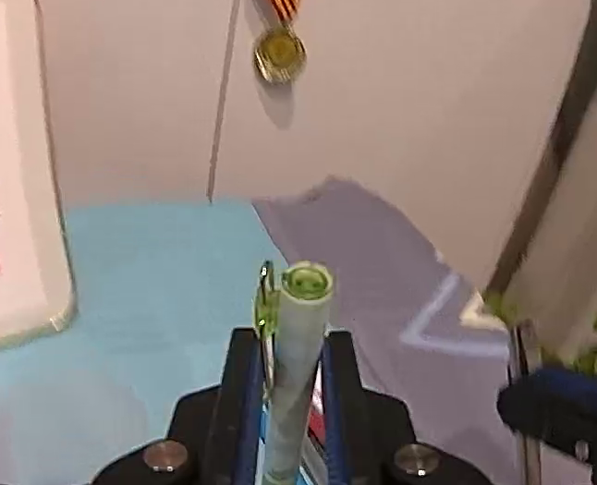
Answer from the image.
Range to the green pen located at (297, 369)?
Approx. 11.6 cm.

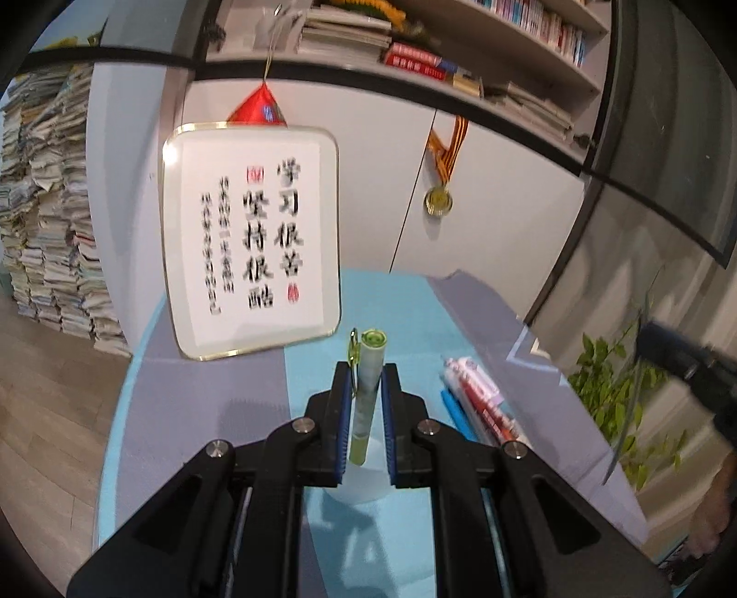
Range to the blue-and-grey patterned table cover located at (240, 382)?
Approx. 25.1 cm.

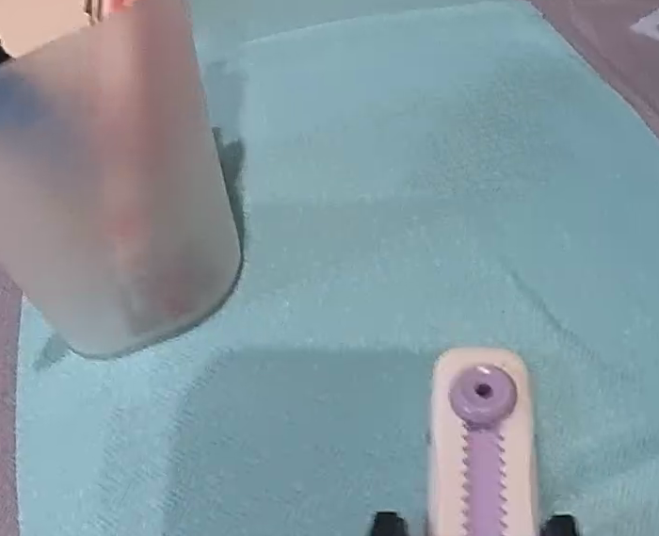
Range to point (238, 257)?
Approx. 17.5 cm.

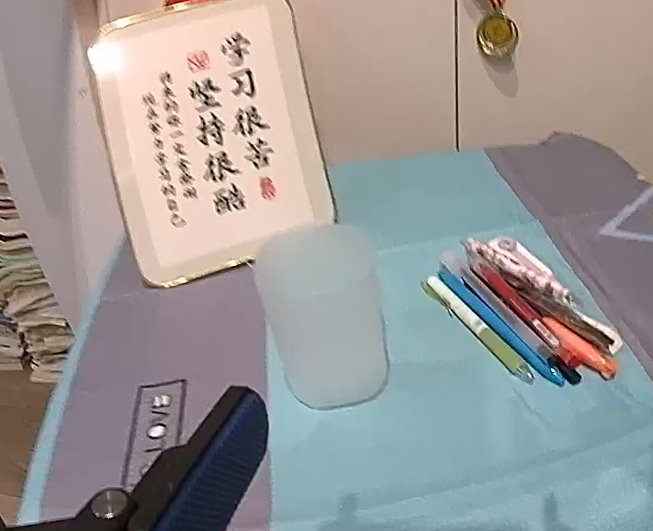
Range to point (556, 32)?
Approx. 66.2 cm.

